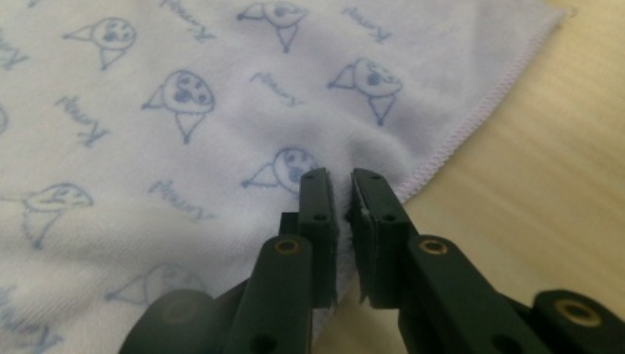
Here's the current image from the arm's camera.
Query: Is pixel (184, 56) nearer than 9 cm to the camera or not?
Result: no
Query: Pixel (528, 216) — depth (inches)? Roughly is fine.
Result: Depth: 5 in.
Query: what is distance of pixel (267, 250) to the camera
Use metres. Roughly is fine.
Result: Roughly 0.07 m from the viewpoint.
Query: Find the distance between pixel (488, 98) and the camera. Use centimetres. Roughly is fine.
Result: That's 15 cm.
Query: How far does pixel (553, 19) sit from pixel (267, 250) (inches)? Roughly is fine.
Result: Roughly 8 in.
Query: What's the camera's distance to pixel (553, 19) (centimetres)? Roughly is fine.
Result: It's about 17 cm away.
